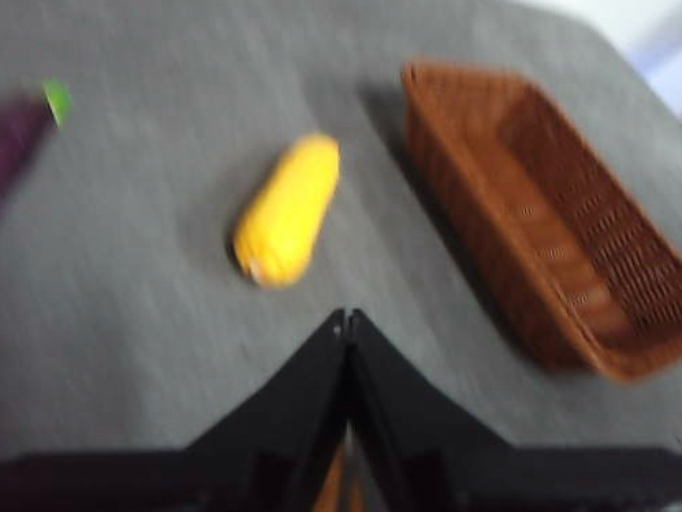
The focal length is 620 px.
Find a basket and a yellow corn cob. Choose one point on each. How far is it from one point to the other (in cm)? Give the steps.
Basket: at (589, 285), depth ≈ 55.0 cm
Yellow corn cob: at (276, 232), depth ≈ 36.0 cm
Gap in the image plane ≈ 26.1 cm
Depth gap = 55.0 - 36.0 = 19.0 cm
Straight-line distance = sqrt(gap in the image plane^2 + depth gap^2) = sqrt(26.1^2 + 19.0^2) = 32.3 cm
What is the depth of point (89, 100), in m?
0.40
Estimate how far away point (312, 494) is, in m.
0.09
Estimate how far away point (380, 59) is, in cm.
63.3
